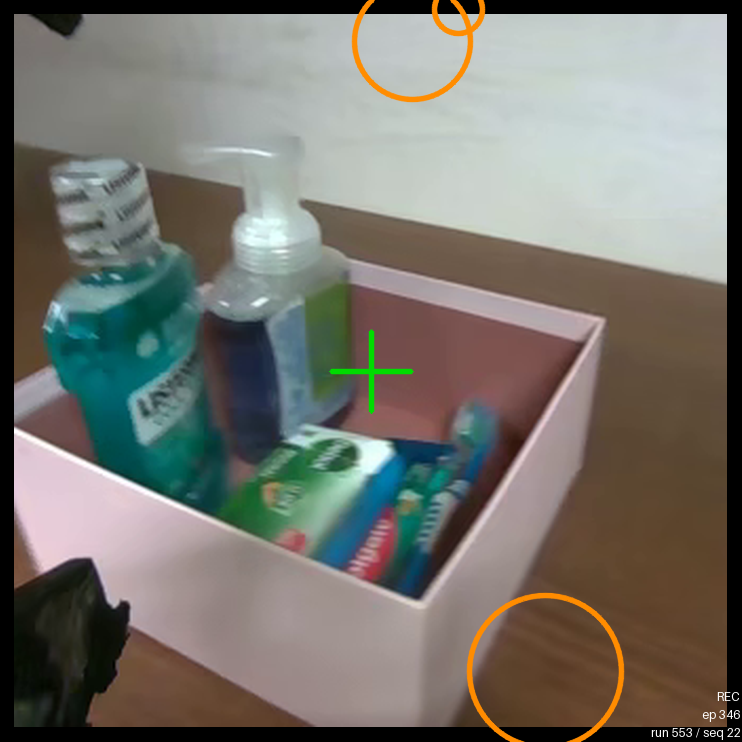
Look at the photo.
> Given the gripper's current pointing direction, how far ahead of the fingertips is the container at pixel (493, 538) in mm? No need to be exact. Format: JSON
{"value_mm": 114}
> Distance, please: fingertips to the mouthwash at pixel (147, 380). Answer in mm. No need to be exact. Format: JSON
{"value_mm": 203}
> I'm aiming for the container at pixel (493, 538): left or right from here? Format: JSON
{"value": "right"}
